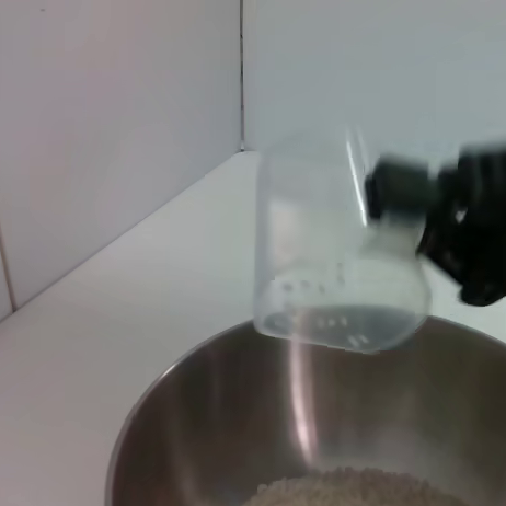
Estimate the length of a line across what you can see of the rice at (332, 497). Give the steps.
Physical size ~ 11.0 cm
Edges: (252, 497), (455, 497)
Size in pixels = 455 - 252 = 203 px
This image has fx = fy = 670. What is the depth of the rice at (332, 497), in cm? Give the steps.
Distance = focal length * physical size / size in pixels = 670 * 11.0 / 203 = 36.3 cm
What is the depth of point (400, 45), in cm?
72.2
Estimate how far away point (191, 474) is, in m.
0.332
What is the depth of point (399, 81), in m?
0.740
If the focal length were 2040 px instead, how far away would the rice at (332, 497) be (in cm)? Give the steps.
Distance = focal length * physical size / size in pixels = 2040 * 11.0 / 203 = 110.5 cm
